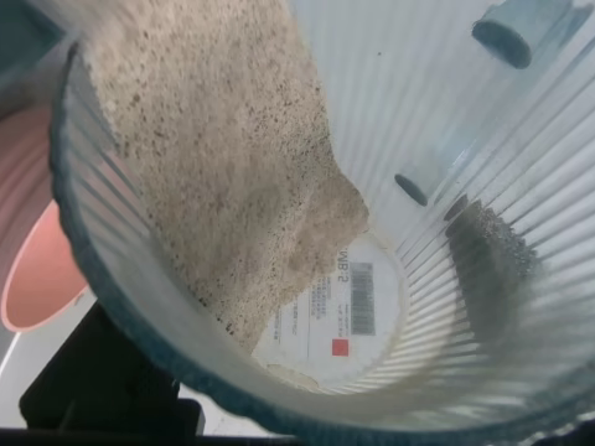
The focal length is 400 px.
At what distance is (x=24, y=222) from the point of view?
0.180 meters

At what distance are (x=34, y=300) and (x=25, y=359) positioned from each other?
8.74 inches

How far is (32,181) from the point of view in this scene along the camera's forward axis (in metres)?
0.188

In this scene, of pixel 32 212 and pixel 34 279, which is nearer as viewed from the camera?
pixel 32 212

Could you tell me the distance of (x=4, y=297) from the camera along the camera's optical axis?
18.8cm

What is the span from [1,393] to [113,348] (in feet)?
1.656

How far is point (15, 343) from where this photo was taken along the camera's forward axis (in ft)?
1.398

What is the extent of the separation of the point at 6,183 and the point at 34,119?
0.045m

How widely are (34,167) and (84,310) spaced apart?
0.850ft

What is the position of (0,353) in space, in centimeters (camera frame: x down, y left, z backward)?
(14.0, 31.8, -42.2)

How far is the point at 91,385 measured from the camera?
0.071 m

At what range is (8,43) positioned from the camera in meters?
0.107

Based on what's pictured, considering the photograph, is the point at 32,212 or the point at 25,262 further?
the point at 25,262

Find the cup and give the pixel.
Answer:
(484, 124)

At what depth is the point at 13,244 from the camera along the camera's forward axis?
7.04 inches

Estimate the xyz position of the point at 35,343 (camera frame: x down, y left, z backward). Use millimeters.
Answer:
(130, 282, -425)

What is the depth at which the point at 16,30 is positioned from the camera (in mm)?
109
